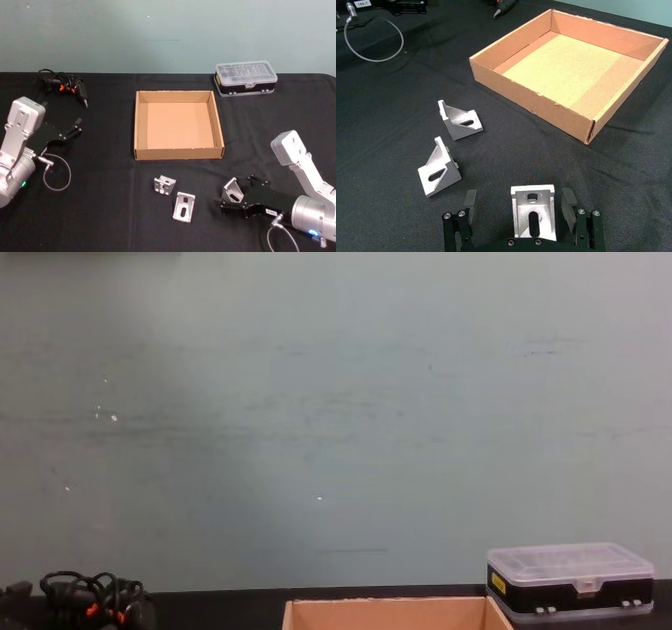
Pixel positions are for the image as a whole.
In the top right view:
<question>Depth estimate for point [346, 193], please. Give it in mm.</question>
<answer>~225 mm</answer>
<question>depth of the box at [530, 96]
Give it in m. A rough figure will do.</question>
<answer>~0.25 m</answer>
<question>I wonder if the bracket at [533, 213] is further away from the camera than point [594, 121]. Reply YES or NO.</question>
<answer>NO</answer>
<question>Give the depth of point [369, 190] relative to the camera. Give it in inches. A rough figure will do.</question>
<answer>~9 in</answer>
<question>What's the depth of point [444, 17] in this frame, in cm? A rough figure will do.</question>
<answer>~51 cm</answer>
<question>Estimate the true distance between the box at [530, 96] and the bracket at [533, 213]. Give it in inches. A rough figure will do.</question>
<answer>~5 in</answer>
